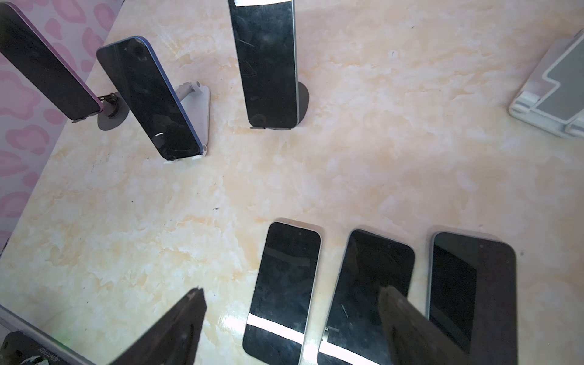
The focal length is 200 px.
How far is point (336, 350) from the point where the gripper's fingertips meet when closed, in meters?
0.174

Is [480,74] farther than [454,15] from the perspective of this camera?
No

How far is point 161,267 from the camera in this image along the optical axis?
0.983 ft

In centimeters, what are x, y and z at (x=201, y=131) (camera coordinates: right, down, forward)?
(-14.6, -7.9, 33.6)

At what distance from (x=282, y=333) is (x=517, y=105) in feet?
1.156

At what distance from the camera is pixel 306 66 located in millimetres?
327

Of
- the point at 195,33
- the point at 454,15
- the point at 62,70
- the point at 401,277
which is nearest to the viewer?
the point at 401,277

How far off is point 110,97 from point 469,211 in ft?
2.030

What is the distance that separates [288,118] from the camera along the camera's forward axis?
265 millimetres

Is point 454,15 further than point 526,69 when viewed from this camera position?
Yes

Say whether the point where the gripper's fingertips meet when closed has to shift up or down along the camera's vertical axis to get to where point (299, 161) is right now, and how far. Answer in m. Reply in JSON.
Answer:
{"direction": "up", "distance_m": 0.080}

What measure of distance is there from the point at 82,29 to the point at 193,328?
0.776m

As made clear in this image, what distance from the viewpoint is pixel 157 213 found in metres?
0.326

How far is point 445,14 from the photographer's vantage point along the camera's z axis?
29.1 centimetres

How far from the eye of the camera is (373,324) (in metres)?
0.212

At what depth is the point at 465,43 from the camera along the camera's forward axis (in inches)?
10.75

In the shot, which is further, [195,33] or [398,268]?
[195,33]

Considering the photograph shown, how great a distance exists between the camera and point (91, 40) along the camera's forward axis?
538mm

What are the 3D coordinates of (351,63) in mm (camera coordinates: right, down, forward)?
(92, -170, 308)

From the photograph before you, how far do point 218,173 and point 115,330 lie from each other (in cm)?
25.5

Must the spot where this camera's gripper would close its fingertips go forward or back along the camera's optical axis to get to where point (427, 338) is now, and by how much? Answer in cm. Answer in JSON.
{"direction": "back", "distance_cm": 3.0}

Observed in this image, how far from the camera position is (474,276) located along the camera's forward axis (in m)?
0.201

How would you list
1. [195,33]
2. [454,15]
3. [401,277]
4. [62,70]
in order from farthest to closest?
[195,33]
[62,70]
[454,15]
[401,277]

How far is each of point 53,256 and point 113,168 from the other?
0.172m

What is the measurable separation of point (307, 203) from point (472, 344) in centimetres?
20.4

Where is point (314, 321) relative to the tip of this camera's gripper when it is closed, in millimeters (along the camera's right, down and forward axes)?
(29, 98, 140)

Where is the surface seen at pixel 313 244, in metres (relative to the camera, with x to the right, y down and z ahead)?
(0.028, 0.069, 0.246)
